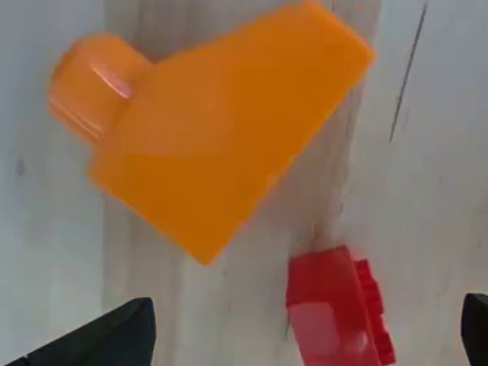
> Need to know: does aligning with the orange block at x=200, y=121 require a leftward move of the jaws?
yep
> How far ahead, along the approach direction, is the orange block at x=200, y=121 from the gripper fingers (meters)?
~0.008m
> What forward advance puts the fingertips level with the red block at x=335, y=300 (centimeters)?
~0.5cm
